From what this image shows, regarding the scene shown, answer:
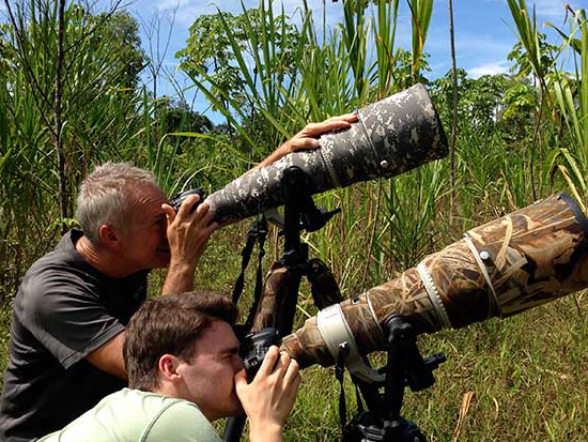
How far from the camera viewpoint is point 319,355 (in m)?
1.52

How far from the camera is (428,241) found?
3766 millimetres

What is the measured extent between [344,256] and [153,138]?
7.30ft

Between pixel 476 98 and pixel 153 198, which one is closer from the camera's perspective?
pixel 153 198

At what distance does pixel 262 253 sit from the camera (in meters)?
1.88

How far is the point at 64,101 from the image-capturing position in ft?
13.4

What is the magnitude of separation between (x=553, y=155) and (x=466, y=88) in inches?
443

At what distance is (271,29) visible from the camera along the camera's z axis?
3597 millimetres

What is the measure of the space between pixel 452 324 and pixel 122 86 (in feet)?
12.7

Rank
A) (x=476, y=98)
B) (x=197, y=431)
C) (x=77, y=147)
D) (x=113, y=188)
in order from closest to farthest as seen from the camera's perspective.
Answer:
(x=197, y=431) < (x=113, y=188) < (x=77, y=147) < (x=476, y=98)

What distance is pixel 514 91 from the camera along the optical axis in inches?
265

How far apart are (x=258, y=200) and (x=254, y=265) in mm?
3114

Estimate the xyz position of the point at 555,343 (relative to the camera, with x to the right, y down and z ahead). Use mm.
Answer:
(1264, 589, 3350)

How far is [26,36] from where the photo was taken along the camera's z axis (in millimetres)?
4011

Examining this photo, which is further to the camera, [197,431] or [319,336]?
[319,336]

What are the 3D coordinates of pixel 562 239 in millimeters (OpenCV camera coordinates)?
(534, 36, 1384)

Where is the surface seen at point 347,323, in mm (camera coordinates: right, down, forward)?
(116, 221, 1493)

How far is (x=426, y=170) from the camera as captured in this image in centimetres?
386

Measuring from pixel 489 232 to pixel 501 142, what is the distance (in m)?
5.05

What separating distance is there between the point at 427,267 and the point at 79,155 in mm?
3504

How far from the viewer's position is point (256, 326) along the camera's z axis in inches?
71.7

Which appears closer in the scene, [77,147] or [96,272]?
[96,272]

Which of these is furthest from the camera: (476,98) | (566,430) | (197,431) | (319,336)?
(476,98)
